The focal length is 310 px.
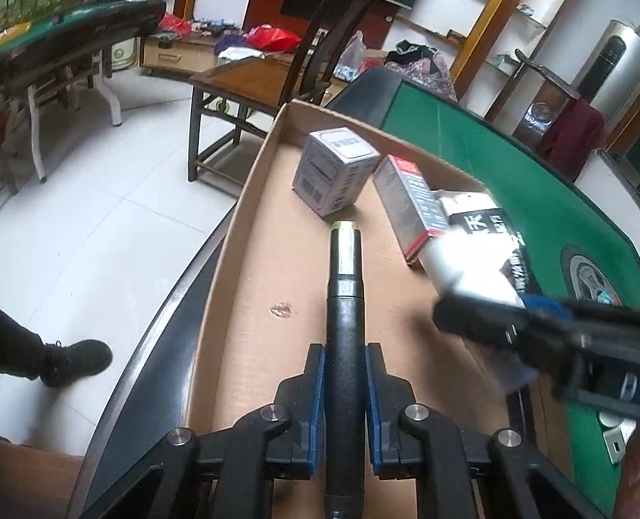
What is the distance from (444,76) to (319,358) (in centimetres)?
186.0

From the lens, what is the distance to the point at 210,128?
144.6 centimetres

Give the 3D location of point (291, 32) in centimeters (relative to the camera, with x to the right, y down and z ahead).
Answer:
(-22.7, -159.5, 171.7)

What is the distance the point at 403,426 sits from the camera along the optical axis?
7.0 cm

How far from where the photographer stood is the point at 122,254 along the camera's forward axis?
928 mm

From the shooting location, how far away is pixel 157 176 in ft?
3.886

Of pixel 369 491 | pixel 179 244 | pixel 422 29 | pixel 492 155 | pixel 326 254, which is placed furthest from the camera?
pixel 422 29

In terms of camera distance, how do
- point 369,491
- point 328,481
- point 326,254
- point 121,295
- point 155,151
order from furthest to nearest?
point 155,151
point 121,295
point 326,254
point 369,491
point 328,481

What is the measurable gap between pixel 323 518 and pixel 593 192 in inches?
87.85

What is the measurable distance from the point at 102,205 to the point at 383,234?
4.112 feet

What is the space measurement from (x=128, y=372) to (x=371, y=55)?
206.2cm

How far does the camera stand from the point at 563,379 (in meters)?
0.064

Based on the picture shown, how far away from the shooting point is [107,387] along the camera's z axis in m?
0.671

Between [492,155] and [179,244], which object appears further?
[179,244]

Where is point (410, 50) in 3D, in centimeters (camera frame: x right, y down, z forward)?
(50.1, -123.5, 143.5)

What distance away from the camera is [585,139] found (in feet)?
2.710

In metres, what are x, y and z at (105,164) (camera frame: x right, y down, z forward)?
(-1.013, -0.458, 1.144)

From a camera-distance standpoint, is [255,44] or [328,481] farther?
[255,44]

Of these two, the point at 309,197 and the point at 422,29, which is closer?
the point at 309,197

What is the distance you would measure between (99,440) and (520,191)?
20.24 inches

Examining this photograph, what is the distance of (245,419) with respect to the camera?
0.073 m

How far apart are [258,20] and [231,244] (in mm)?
2378

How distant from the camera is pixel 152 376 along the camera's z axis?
0.391 ft
